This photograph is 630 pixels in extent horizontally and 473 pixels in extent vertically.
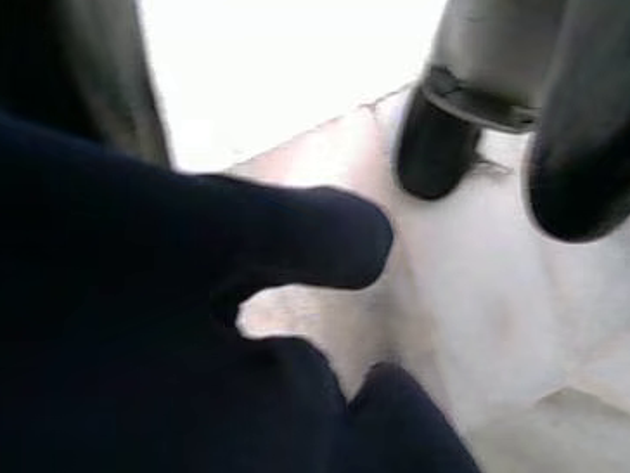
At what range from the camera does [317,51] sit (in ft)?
1.894

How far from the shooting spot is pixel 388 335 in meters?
0.566

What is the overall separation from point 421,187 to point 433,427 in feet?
1.559

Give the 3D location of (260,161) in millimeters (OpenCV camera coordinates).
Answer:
(-45, -61, 573)

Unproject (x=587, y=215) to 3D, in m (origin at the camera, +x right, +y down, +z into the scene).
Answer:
(0.037, -0.003, 0.093)

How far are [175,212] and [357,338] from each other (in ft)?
1.648

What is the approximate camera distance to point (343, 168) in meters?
0.572

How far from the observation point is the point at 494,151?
57.4cm

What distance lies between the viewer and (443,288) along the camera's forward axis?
0.569 meters

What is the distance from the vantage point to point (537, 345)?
56.7 cm

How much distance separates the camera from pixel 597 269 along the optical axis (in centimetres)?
57.1

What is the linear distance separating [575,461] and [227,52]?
44.5cm

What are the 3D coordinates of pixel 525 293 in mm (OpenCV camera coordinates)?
(175, 48, 570)

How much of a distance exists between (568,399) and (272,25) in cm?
39.6

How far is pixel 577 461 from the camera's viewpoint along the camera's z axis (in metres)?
0.559

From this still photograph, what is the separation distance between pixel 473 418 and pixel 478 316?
85 mm

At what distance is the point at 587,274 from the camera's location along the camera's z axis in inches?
22.47
